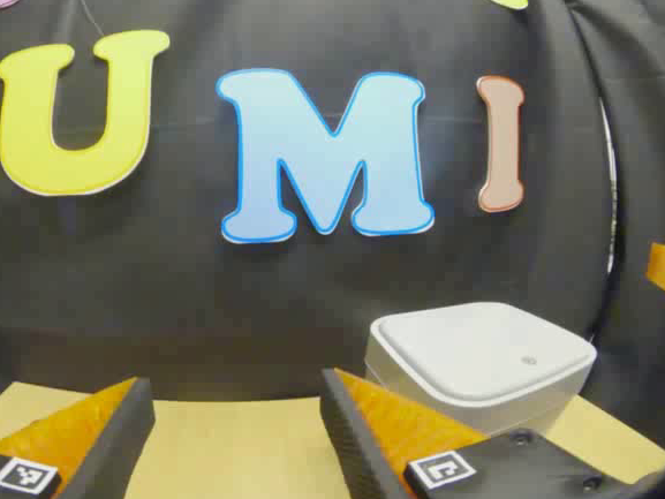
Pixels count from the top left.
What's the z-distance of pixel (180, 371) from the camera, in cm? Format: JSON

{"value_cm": 61.0}

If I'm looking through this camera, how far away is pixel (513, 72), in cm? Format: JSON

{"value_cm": 56.7}

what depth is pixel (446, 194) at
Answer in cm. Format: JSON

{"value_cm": 58.4}

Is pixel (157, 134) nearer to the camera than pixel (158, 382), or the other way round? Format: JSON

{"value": "pixel (157, 134)"}

